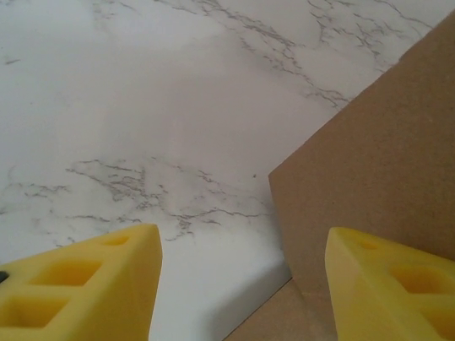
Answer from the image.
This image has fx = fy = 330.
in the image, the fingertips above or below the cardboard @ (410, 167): Below
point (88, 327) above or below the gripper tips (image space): Below
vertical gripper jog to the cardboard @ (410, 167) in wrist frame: Up 0.9 inches
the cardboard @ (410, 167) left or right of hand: Right
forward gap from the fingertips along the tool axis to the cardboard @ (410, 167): 0.2 inches
